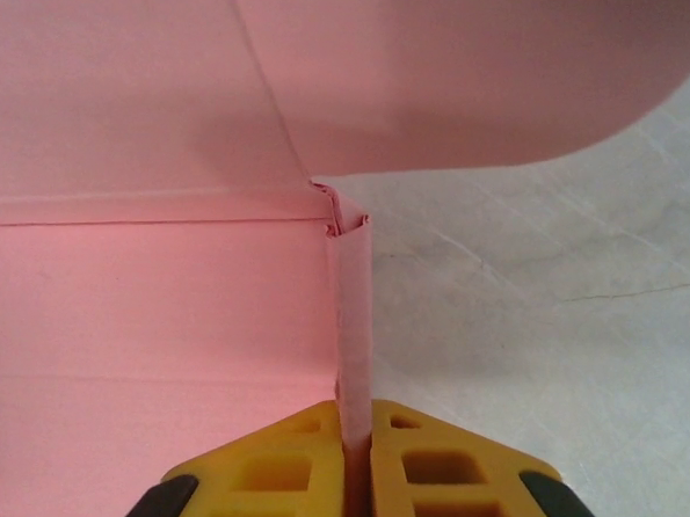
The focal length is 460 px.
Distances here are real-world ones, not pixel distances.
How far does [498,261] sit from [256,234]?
5.8cm

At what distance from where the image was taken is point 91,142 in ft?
0.373

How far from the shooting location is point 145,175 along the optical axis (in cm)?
11.3

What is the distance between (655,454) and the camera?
0.355 feet

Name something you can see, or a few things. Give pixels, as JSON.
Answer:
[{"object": "thin upright wall", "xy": [354, 312]}]

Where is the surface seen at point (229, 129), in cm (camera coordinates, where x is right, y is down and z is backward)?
(-2.8, -3.1, -10.9)

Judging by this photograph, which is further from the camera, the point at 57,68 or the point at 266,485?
the point at 57,68

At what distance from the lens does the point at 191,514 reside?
2.20 inches

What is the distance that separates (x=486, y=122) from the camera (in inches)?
4.03

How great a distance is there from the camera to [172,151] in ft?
0.365

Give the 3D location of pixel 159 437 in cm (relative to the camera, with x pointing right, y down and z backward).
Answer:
(-5.0, 4.8, -12.3)

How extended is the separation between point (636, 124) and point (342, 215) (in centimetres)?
6.8

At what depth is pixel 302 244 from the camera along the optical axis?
11.0cm

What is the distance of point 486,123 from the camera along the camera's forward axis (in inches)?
4.04

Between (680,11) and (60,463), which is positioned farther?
(60,463)

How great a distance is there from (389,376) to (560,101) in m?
0.076

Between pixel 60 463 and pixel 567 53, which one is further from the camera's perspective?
pixel 60 463
